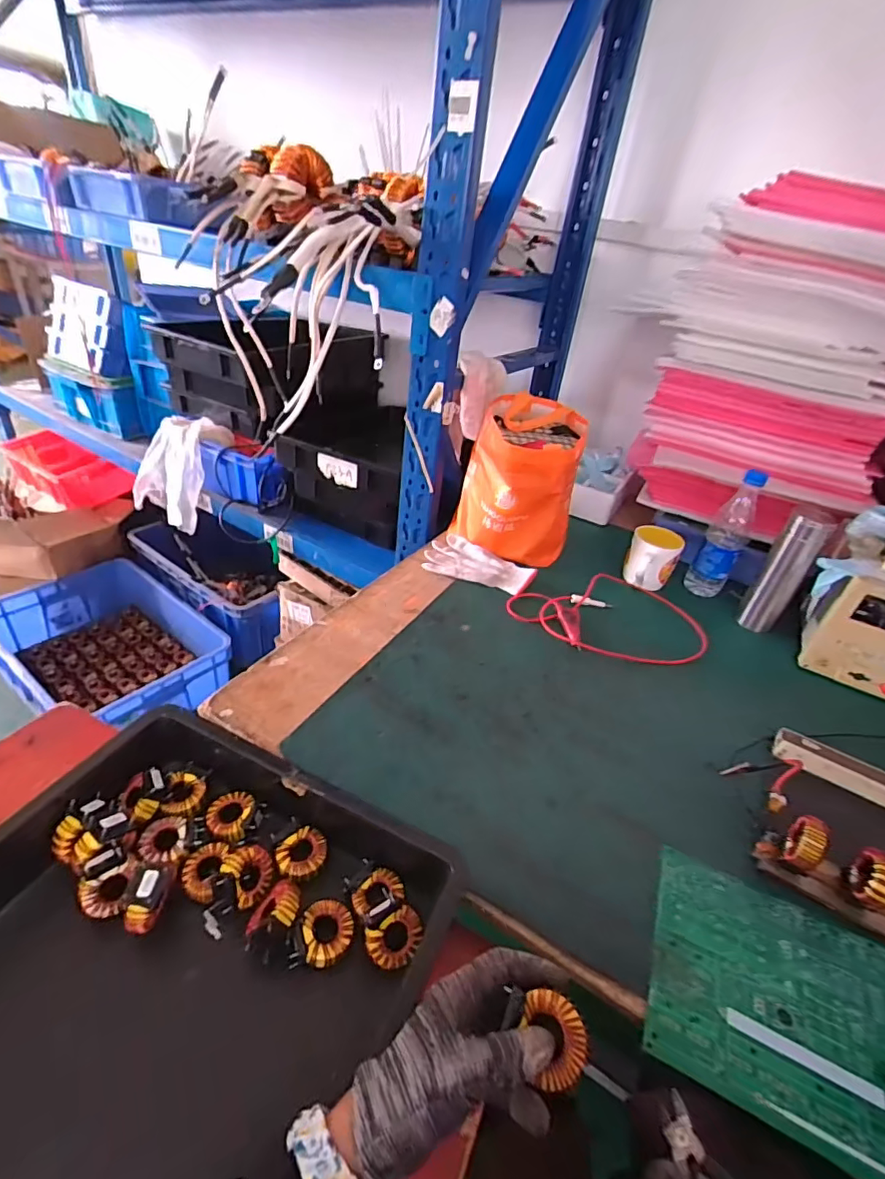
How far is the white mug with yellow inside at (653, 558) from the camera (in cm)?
93.8
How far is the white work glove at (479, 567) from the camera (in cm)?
92.0
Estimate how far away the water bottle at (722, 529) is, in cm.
89.7
